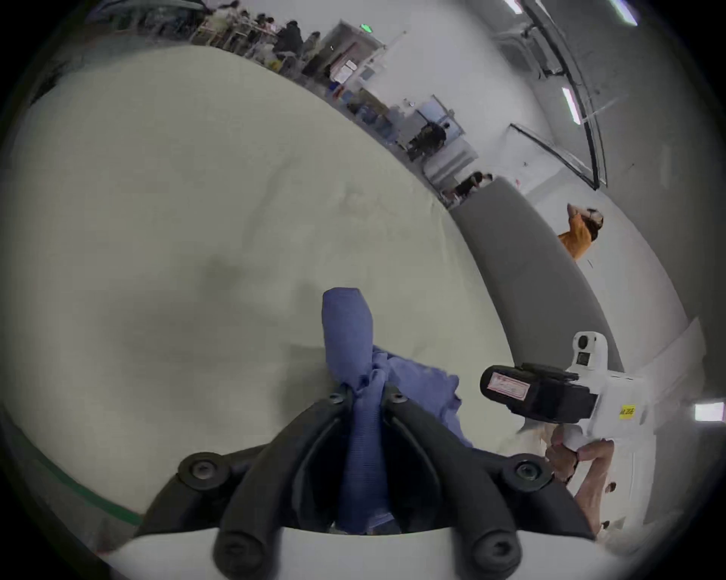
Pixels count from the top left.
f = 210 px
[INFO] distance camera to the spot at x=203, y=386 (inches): 4.8
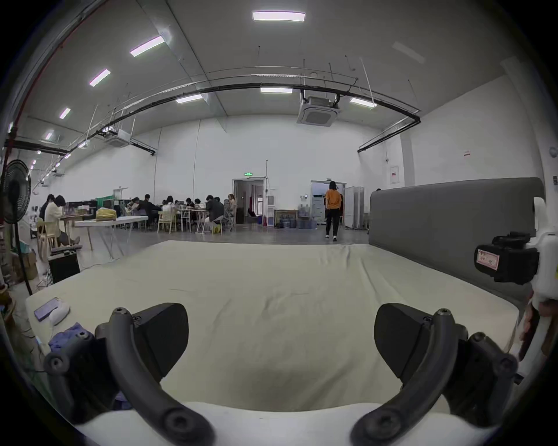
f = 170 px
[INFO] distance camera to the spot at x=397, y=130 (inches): 165.4
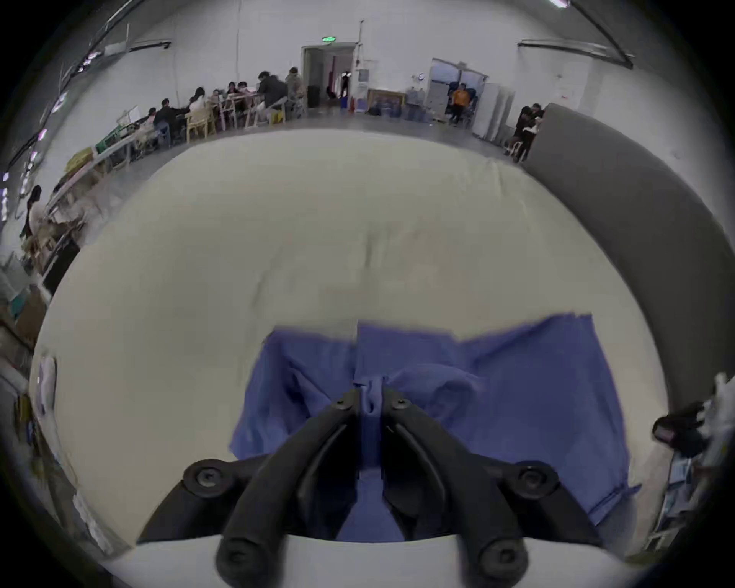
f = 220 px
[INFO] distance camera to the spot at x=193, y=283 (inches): 10.1
